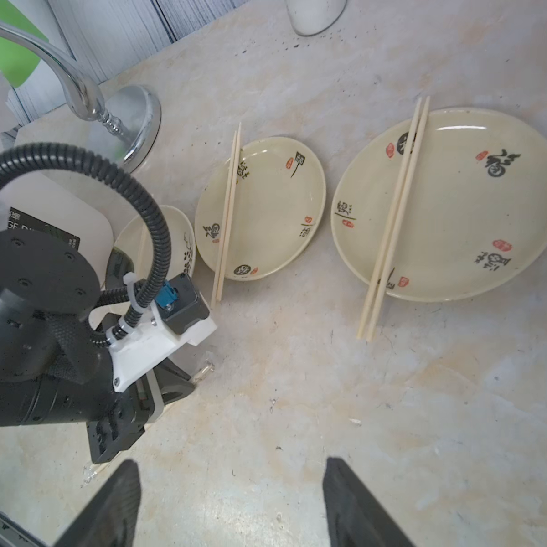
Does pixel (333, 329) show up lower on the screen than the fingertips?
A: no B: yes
A
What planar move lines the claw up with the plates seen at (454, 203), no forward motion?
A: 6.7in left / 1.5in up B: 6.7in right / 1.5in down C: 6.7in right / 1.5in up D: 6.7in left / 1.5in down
C
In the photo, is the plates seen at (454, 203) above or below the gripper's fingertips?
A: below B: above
B
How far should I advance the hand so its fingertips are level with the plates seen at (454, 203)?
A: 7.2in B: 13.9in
A
